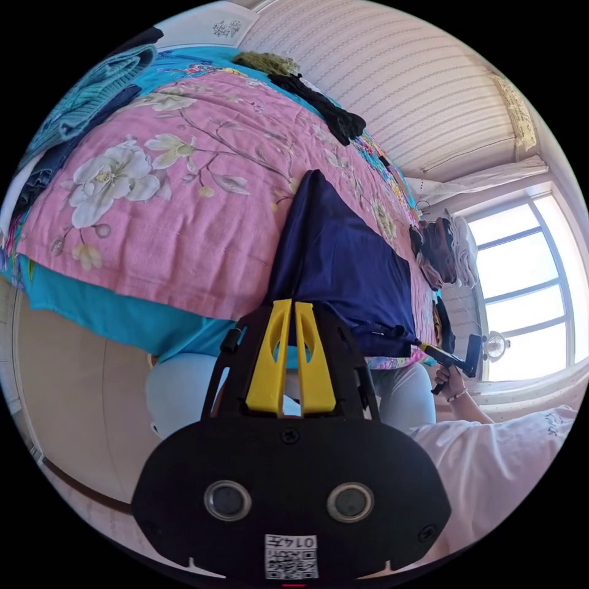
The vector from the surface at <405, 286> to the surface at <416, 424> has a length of 449 mm.
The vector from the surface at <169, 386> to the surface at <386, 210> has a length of 898 mm.
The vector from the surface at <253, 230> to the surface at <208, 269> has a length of 80 mm.
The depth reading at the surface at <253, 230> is 217 mm.
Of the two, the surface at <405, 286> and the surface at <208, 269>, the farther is the surface at <405, 286>.
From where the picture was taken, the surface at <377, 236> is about 450 mm away.
